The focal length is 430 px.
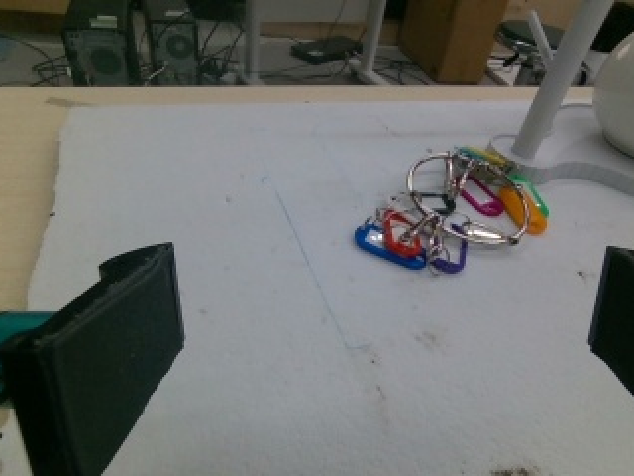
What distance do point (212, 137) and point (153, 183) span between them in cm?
7.0

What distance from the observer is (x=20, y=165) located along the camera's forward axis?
0.293 meters

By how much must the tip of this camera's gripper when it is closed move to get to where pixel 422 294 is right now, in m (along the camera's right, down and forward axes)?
(0.041, 0.025, 0.121)

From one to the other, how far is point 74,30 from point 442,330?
1398 mm

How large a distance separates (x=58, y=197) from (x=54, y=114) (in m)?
0.131

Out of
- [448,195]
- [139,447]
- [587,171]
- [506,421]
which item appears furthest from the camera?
[587,171]

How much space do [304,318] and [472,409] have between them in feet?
0.286

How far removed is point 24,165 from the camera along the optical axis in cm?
29.4

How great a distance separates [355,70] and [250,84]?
1.976ft

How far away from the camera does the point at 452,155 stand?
315mm

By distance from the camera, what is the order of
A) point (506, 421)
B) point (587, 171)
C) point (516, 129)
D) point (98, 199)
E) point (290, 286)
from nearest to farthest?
point (506, 421) < point (290, 286) < point (98, 199) < point (587, 171) < point (516, 129)

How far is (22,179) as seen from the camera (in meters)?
0.282

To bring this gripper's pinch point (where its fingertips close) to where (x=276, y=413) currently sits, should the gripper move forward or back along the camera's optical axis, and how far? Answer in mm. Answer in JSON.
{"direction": "forward", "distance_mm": 63}

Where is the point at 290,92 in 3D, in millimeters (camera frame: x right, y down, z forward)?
(-27, -151, 446)

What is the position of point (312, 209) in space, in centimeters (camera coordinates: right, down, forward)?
(-0.3, -1.8, 27.6)

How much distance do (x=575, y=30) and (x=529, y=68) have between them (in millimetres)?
1597

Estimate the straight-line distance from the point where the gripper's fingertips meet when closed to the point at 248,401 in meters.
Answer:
0.100

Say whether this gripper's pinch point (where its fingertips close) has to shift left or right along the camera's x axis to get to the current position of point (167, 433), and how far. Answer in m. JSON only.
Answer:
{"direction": "left", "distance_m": 0.073}

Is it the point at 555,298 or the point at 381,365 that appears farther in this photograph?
the point at 555,298

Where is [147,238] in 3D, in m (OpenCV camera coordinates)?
(-0.092, 0.001, 0.240)

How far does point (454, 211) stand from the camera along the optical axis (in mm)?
296

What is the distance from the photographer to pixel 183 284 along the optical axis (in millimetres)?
219

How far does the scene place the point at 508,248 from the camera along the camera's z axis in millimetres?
271

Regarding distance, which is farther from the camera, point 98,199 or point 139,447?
point 98,199

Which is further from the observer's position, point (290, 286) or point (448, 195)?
point (448, 195)

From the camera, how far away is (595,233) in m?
0.299

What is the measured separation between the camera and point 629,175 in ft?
1.135
